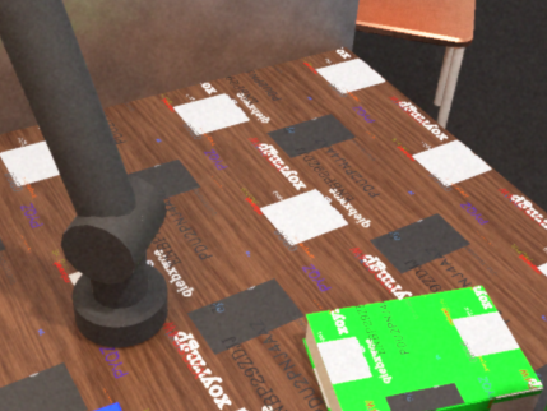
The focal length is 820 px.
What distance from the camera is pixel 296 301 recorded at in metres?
0.79

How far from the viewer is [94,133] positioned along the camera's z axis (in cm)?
62.0

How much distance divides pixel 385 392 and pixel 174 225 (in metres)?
0.30

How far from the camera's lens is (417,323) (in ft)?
2.40

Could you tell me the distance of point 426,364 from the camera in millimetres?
697

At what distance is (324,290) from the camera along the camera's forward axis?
2.629ft

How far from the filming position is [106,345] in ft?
2.39

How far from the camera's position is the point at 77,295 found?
0.73 metres

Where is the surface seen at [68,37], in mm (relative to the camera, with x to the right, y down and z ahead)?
(-144, -118, 583)

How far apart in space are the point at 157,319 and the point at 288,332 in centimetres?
12.0

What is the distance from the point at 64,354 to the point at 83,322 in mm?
33

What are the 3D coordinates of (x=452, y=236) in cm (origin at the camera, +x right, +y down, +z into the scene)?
(19.1, 3.4, 87.2)

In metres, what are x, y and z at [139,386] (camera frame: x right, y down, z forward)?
(-0.112, 0.152, 0.706)

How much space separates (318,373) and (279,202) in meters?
0.23

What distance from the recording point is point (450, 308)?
747mm

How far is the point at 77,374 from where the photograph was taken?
0.71 meters
